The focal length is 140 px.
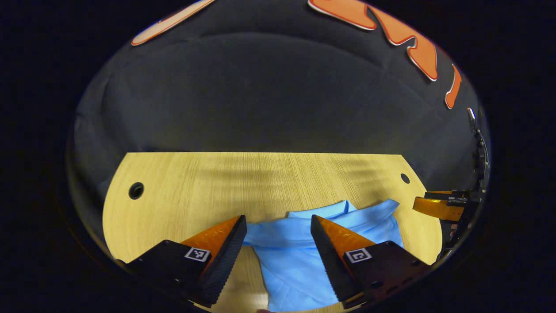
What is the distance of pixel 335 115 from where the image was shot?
0.929ft

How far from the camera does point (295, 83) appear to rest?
0.704ft

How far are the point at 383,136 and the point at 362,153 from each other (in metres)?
0.11

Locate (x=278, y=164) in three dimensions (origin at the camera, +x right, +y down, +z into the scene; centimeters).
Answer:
(0.0, 2.5, 36.3)

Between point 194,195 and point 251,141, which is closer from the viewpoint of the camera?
point 194,195

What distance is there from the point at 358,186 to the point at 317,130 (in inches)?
8.11

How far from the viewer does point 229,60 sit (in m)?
0.17

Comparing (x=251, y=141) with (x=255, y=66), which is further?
(x=251, y=141)

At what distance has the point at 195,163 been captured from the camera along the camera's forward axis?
322mm

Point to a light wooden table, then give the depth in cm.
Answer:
(195, 183), 27.7 cm

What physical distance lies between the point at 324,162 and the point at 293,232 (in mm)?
244

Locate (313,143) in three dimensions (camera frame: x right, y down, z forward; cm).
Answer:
(9.4, -4.0, 36.6)

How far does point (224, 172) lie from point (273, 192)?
0.13 meters

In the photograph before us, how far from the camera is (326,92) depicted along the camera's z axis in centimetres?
23.2

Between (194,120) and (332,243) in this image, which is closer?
(332,243)

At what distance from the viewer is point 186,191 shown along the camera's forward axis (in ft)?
0.85

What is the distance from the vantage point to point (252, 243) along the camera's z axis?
19.6cm

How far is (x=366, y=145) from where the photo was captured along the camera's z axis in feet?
1.28
